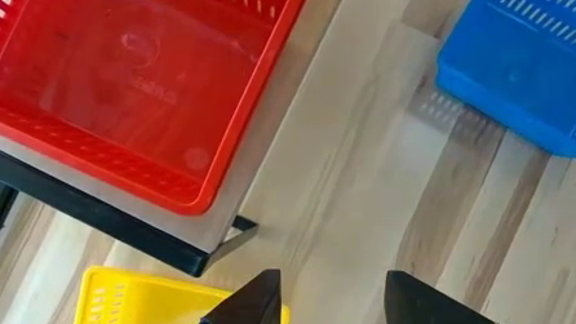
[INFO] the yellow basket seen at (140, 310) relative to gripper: 15.1 centimeters to the left / 14.3 centimeters down / 21.5 centimeters forward
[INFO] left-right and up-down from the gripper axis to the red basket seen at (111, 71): 11.1 centimeters to the left / 5.3 centimeters up
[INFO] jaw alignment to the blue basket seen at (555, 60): 21.4 centimeters to the right / 6.2 centimeters up
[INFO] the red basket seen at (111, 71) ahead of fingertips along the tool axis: 13.4 centimeters
